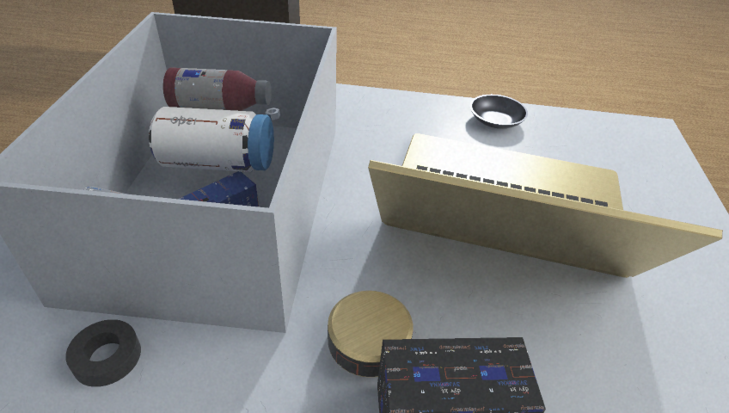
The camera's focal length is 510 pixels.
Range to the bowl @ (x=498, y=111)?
877 millimeters
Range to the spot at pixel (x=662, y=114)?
2377 millimeters
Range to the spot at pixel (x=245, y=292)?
495 millimeters
